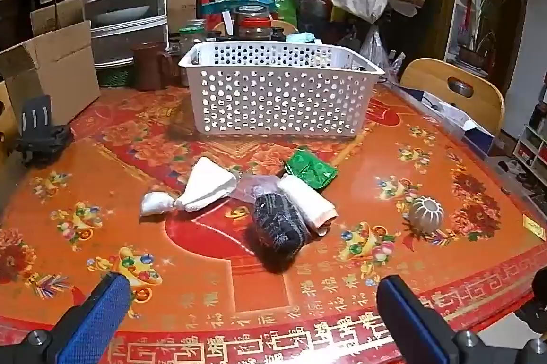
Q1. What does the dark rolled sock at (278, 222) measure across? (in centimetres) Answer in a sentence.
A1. The physical width of the dark rolled sock at (278, 222) comes out to 4.3 cm.

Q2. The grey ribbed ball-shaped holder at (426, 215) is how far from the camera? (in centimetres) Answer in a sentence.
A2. The camera's distance to the grey ribbed ball-shaped holder at (426, 215) comes out to 27.6 cm.

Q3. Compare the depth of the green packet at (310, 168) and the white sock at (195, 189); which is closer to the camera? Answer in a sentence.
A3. Of the green packet at (310, 168) and the white sock at (195, 189), nearest the camera position is the white sock.

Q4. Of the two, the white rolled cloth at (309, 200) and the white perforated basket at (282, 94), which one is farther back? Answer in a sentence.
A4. Of the pair the white rolled cloth at (309, 200) and the white perforated basket at (282, 94), the one farther out is the white perforated basket.

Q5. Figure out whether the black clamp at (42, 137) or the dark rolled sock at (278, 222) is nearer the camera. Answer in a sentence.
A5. Between the dark rolled sock at (278, 222) and the black clamp at (42, 137), the lens is nearest to the dark rolled sock.

